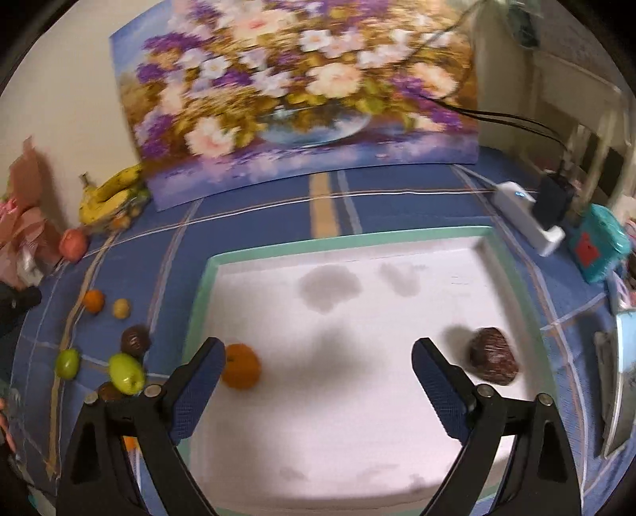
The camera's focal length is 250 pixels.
the depth at the white tray at pixel <255, 254> in m? Just the number. 0.229
the depth at point <158, 259> in m? Just the number. 0.289
the depth at point <393, 90> in m? Just the number. 0.267
the depth at point <365, 416> in m? Just the number. 0.152
the depth at point <313, 453> in m? Just the number. 0.140
the depth at point <421, 266> in m? Just the number. 0.222
